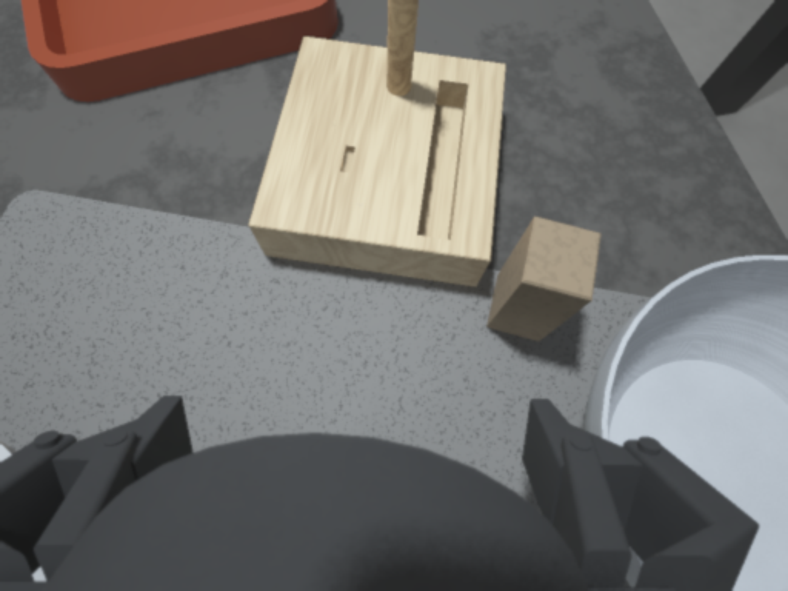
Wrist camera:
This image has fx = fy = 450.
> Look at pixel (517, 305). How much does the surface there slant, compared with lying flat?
Approximately 90°
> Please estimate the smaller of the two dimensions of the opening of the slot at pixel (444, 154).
Approximately 13 millimeters
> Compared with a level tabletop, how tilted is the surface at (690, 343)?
Approximately 47°
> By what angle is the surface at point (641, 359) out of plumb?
Approximately 42°
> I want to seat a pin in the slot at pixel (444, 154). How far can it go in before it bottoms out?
Approximately 15 millimeters
